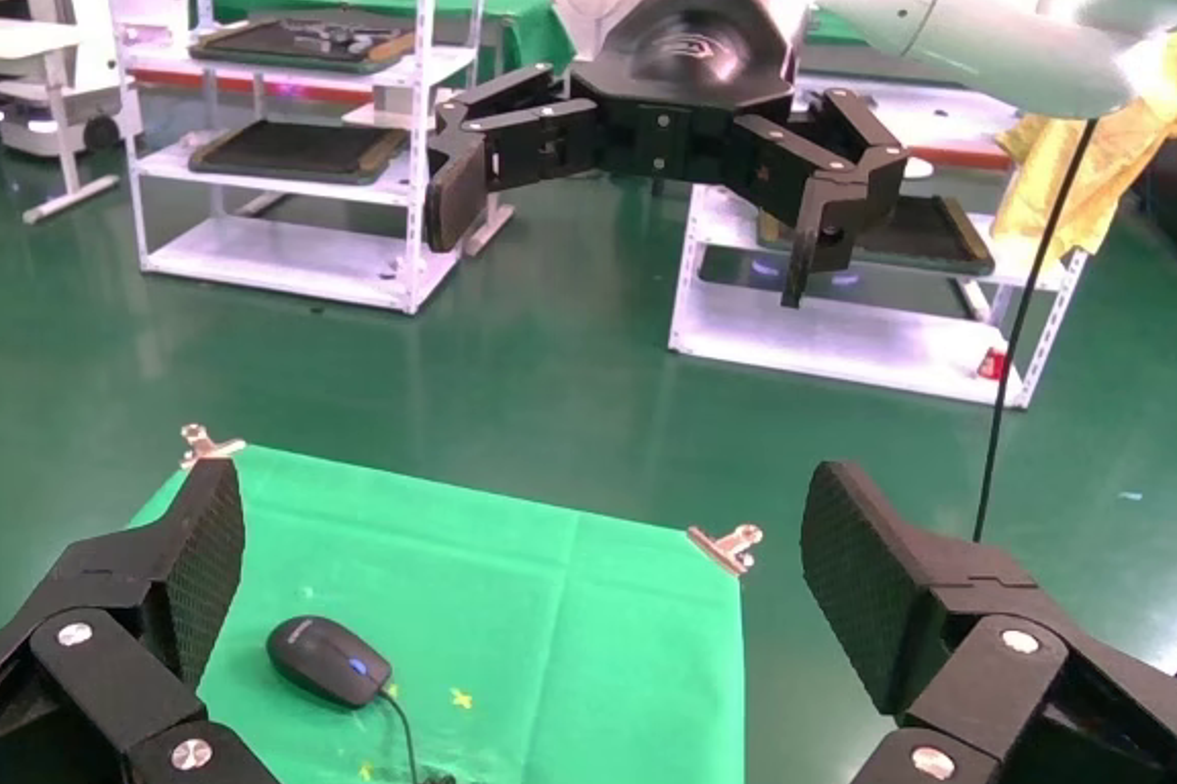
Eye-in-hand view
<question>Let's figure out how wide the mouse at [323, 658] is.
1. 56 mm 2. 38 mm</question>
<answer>1.</answer>
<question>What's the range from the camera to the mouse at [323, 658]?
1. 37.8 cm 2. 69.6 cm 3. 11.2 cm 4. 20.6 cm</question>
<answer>2.</answer>
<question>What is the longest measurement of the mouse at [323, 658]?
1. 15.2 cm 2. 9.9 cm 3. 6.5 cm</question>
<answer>2.</answer>
